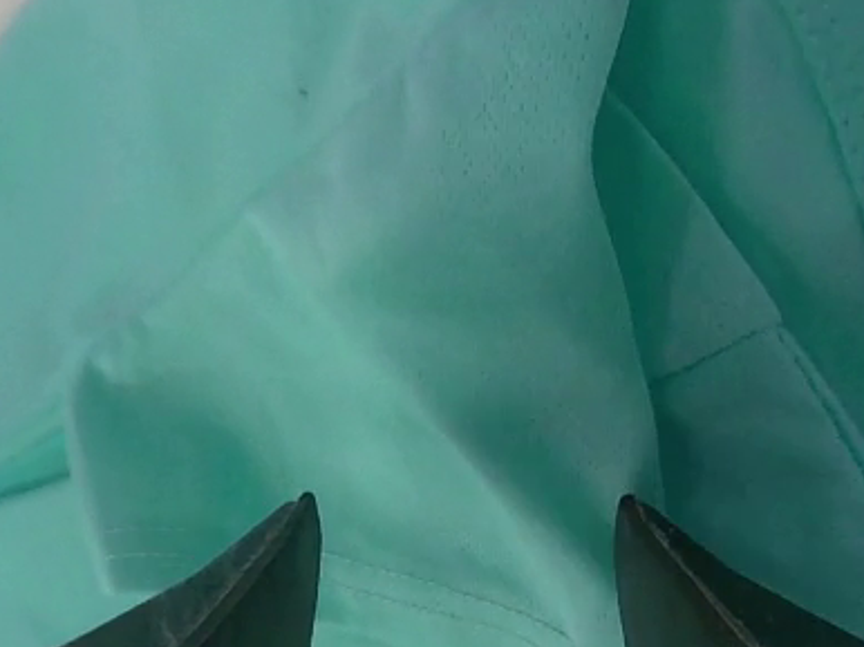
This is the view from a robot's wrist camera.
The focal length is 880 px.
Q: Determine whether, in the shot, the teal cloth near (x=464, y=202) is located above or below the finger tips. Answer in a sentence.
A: In the shot, the teal cloth near (x=464, y=202) is above the finger tips.
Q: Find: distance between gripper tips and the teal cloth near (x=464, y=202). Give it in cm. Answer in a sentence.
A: From the fingertips, the distance to the teal cloth near (x=464, y=202) comes to 5.4 cm.
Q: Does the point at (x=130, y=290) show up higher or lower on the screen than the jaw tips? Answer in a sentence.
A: The point at (x=130, y=290) is higher in the image.
